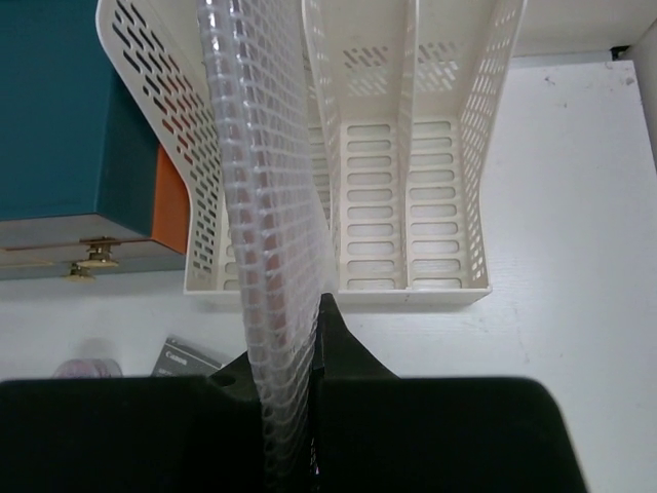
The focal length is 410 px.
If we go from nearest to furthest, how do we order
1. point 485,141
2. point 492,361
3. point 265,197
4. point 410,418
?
point 410,418
point 265,197
point 485,141
point 492,361

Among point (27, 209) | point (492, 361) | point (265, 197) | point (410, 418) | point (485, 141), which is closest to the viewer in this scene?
point (410, 418)

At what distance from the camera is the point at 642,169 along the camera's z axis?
50.2 centimetres

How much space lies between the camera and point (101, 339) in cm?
53.0

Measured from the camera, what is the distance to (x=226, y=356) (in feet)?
1.660

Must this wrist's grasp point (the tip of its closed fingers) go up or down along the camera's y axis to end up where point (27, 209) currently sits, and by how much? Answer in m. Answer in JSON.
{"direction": "up", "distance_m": 0.051}

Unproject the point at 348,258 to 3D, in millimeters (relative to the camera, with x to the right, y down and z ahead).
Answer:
(23, 11, 515)

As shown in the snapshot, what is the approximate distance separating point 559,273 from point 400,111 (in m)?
0.273

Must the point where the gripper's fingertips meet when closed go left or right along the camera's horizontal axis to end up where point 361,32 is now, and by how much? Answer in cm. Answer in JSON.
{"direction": "right", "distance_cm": 3.6}

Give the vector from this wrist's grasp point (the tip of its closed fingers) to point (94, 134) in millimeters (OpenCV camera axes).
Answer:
(-187, -113, 178)

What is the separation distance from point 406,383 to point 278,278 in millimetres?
43

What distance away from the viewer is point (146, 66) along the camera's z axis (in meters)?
0.371

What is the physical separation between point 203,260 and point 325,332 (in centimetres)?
41.5

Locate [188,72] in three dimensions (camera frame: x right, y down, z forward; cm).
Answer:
(-15.8, -19.6, 44.7)

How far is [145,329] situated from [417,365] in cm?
34.9

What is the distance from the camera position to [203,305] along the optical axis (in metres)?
0.526

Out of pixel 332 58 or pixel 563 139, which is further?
pixel 563 139

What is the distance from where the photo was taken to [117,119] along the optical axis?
13.42 inches

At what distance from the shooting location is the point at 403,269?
49.7 cm

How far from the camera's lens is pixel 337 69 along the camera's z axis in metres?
0.459

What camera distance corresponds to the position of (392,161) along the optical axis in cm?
53.8

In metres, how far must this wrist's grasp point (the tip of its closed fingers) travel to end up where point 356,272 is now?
0.363

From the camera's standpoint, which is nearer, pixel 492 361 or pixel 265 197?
pixel 265 197

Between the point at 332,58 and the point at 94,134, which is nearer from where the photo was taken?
the point at 94,134

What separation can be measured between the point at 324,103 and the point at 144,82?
168 millimetres

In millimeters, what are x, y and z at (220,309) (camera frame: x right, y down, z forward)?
(-142, 77, 522)

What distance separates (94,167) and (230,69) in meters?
0.306
